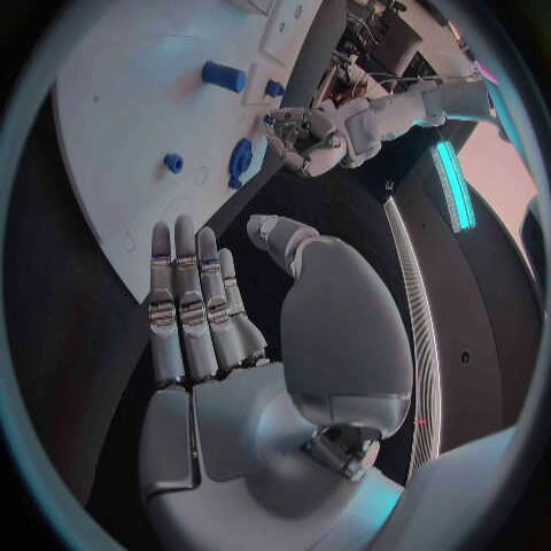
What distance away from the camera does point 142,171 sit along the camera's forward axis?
0.090 meters

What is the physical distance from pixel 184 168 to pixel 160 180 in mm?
34

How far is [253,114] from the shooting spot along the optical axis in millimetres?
209

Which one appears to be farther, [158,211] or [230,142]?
[230,142]

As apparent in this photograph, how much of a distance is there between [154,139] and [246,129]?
0.184 metres

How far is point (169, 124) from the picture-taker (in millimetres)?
90

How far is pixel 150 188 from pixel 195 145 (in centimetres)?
6.4

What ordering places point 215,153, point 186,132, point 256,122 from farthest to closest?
point 256,122 > point 215,153 > point 186,132

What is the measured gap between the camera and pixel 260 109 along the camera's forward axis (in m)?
0.220

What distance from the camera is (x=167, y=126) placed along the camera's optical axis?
0.291 feet

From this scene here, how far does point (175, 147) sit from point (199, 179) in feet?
0.231

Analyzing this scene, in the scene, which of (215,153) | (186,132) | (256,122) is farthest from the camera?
(256,122)

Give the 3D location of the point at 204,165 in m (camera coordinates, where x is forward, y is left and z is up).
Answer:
(0.176, 0.090, 0.116)

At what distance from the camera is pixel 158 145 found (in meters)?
0.092

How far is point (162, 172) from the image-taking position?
0.113 metres

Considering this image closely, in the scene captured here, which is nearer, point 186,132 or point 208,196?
point 186,132

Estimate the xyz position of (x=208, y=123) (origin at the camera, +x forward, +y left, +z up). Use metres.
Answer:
(0.133, 0.072, 0.135)

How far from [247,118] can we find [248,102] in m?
0.031

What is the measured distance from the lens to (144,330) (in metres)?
0.203

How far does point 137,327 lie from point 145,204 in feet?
0.543

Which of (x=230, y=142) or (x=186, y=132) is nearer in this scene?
(x=186, y=132)

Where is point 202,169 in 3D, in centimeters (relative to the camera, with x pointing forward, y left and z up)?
(17.5, 9.2, 11.1)

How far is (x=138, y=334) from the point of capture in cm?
18.8
